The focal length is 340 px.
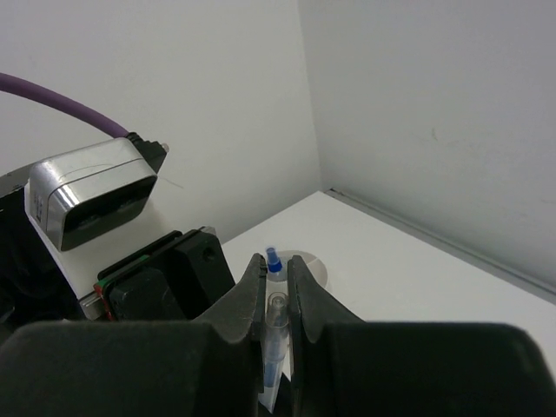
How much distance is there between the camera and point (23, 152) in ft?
1.97

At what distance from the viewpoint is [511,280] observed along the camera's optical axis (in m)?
0.62

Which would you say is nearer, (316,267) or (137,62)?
(316,267)

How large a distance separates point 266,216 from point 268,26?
1.576ft

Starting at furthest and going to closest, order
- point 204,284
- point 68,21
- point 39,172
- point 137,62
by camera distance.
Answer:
point 137,62
point 68,21
point 204,284
point 39,172

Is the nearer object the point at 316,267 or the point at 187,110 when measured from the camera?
the point at 316,267

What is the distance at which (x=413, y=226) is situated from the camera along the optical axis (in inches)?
31.01

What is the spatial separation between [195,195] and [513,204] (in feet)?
2.17

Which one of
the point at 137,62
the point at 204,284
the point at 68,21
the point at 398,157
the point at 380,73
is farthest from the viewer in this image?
the point at 398,157

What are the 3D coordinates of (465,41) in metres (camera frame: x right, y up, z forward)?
(0.295, 0.274, 0.546)

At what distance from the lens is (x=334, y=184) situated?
3.292 ft

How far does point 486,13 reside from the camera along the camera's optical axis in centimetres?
50.6

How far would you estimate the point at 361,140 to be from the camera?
83.1 cm

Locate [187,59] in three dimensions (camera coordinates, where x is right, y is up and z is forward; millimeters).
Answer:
(-196, 312, 699)

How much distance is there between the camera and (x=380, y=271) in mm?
663

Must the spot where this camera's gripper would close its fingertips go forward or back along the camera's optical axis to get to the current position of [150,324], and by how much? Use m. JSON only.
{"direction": "back", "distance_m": 0.113}

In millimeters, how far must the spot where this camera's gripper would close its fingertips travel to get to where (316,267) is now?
445

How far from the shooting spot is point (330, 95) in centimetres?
85.0

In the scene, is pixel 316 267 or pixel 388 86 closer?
pixel 316 267

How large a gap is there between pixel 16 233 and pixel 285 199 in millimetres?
826

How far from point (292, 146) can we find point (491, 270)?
55.3cm

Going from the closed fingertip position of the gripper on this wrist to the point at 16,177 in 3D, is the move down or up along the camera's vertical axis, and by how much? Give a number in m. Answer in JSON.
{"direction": "up", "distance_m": 0.042}

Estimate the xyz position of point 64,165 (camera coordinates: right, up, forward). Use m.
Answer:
(-0.081, 0.017, 0.126)

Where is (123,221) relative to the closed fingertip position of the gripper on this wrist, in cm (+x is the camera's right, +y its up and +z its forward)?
(-7.4, 1.8, 1.4)

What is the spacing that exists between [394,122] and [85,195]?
2.323 feet

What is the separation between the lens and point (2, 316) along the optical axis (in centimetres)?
20.1

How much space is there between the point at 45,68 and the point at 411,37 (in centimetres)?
64.4
